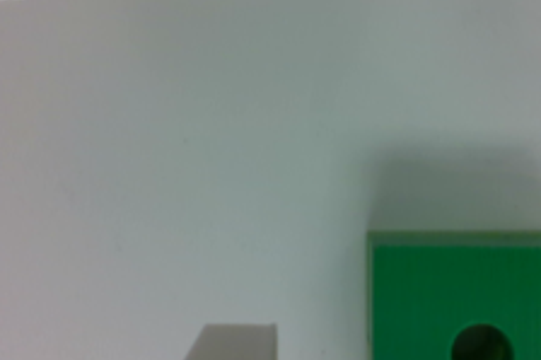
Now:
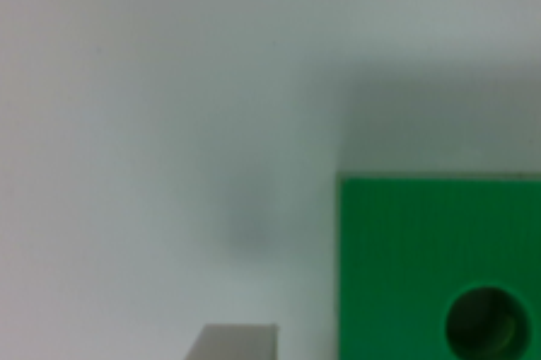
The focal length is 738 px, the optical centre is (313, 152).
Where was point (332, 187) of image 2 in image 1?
[363, 243]
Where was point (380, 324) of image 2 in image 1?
[402, 352]
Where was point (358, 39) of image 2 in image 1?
[381, 130]
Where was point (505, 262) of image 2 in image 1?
[495, 306]
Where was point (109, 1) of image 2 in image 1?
[192, 104]
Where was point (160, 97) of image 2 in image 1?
[231, 177]
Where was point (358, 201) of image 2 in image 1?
[385, 262]
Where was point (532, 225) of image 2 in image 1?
[514, 279]
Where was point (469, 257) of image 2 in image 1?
[468, 302]
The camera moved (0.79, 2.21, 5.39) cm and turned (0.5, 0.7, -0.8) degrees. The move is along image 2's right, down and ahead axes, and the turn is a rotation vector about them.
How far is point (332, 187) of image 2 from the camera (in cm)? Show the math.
Match in image 1: (363, 243)
Lens distortion: small
Corrected for the turn = (363, 243) rotated by (-0.5, -0.7, 0.8) degrees = (353, 250)
Disparity in y = 250 − 187 = 63 px
Pixels from centre = 250 − 152 = 98 px
Depth = (focal length × move down − pixels from centre × move ahead) ÷ disparity = (738 × 2.21 − 98 × 5.39) ÷ 63 = (1630.98 − 528.22) ÷ 63 = 1102.76 ÷ 63 = 17.5 cm
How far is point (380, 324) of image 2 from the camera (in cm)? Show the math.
Match in image 1: (402, 352)
Lens distortion: small
Corrected for the turn = (402, 352) rotated by (-0.5, -0.7, 0.8) degrees = (390, 360)
Disparity in y = 360 − 324 = 36 px
Pixels from centre = 360 − 152 = 208 px
Depth = (focal length × move down − pixels from centre × move ahead) ÷ disparity = (738 × 2.21 − 208 × 5.39) ÷ 36 = (1630.98 − 1121.12) ÷ 36 = 509.86 ÷ 36 = 14.2 cm
